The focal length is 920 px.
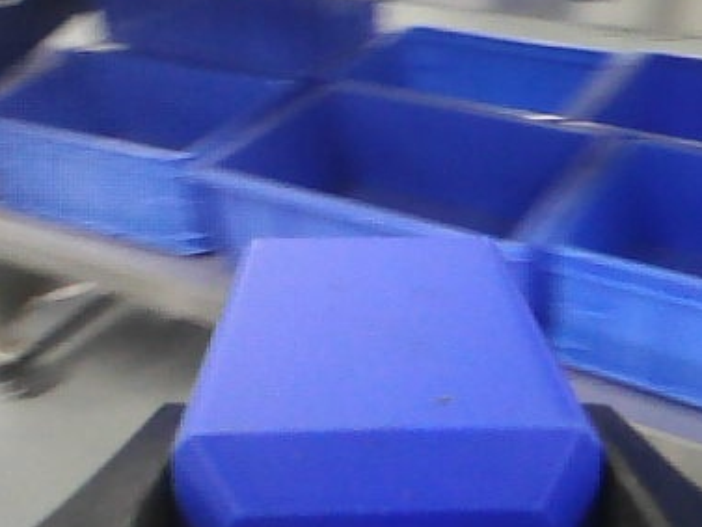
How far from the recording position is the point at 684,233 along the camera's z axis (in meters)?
1.245

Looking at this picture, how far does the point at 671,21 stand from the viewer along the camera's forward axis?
0.811 meters

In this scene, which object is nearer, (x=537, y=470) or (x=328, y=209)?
(x=537, y=470)

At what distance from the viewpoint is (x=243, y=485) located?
9.5 cm

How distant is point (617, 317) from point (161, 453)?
3.073 feet

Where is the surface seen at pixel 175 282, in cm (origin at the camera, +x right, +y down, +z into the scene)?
(-25.4, 2.7, 135.3)

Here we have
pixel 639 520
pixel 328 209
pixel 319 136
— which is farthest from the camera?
pixel 319 136

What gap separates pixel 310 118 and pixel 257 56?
0.243 m

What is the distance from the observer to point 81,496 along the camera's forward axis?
0.096m

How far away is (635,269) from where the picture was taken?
940mm

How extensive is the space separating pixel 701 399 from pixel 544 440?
0.965 meters

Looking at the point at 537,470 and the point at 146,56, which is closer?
the point at 537,470

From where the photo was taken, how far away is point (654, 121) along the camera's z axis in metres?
1.445

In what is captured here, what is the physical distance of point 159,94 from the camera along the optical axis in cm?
166.8

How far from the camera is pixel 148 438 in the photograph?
0.357 ft

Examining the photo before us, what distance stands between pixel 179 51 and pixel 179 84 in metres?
0.082

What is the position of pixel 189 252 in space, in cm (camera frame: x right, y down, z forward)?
(-24.2, -1.7, 138.7)

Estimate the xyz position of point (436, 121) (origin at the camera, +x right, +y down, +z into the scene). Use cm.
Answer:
(13.1, -21.6, 139.1)

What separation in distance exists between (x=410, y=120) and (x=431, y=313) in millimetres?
1316

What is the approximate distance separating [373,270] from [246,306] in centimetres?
2.1

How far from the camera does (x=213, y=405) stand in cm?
10.5

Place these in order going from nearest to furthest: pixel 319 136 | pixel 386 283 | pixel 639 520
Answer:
pixel 639 520 → pixel 386 283 → pixel 319 136
